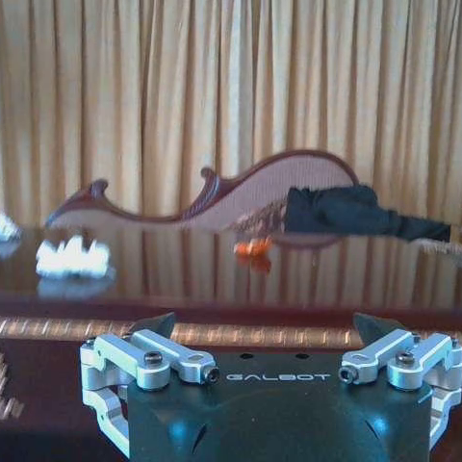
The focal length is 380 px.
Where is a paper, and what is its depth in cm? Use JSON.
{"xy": [72, 255], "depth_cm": 43.0}
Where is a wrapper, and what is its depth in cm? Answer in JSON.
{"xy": [253, 247], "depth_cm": 56.6}
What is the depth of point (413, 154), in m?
2.439
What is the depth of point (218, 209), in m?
1.920
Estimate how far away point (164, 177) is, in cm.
243.0
